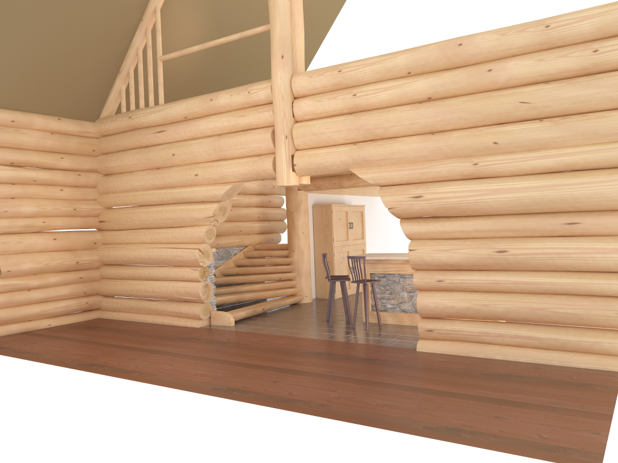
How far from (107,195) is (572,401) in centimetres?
996

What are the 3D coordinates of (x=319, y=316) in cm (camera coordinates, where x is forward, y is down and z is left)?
(1113, 176, -22)

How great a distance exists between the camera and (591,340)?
6665 mm

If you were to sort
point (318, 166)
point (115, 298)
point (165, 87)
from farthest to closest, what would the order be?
1. point (165, 87)
2. point (115, 298)
3. point (318, 166)

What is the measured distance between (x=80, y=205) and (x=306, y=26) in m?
7.77

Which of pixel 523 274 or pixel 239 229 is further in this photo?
pixel 239 229

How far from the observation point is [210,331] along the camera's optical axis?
990 centimetres

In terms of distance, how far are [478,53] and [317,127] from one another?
2.71 metres

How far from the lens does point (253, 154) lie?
966 centimetres

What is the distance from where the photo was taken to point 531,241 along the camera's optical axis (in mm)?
7061

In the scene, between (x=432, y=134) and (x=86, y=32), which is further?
(x=86, y=32)

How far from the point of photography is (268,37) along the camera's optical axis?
1408 cm

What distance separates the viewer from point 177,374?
279 inches

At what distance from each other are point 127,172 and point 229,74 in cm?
410

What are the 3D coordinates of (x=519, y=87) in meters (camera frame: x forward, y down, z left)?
(7.20, -1.94, -2.84)

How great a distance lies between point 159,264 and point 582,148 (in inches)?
315

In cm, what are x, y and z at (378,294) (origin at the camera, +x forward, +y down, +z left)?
(1020, 120, -132)

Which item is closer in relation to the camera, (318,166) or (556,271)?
(556,271)

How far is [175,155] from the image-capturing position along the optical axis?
418 inches

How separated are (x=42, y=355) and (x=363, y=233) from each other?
347 inches

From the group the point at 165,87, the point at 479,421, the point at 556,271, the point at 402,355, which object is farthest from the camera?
the point at 165,87

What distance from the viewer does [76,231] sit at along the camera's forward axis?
11.8 meters

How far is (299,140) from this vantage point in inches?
355
